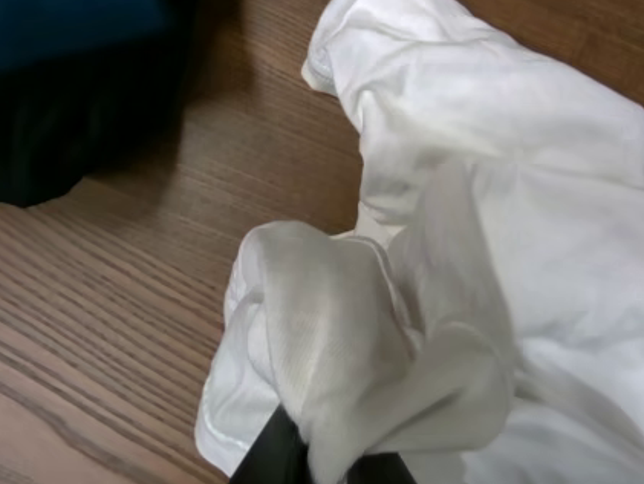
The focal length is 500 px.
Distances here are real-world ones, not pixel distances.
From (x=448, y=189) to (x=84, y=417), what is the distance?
0.24 metres

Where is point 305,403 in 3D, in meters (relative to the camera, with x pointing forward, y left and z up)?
(0.085, 0.003, -0.028)

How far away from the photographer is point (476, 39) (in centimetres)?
26.5

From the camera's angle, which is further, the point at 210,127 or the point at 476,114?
the point at 210,127

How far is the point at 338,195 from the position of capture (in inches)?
11.10

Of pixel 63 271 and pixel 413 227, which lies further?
pixel 63 271

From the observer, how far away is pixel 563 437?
0.26m

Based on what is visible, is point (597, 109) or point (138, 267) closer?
point (597, 109)

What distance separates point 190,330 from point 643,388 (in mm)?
251

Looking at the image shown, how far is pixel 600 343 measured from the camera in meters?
0.26

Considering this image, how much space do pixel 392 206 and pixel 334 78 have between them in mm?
77

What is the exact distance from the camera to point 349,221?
0.28 meters

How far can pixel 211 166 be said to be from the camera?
0.932 ft

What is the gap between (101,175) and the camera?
286mm

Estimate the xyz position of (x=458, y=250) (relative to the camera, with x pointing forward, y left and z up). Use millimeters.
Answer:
(247, -68, -4)

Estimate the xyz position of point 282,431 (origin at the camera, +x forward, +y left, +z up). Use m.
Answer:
(0.077, 0.006, -0.029)

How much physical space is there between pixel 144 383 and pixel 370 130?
0.630 ft

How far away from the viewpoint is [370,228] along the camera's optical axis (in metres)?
0.27

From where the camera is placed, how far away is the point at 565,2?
0.28 metres

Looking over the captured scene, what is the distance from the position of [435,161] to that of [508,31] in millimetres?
90

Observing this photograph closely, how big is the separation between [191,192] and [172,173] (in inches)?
0.61
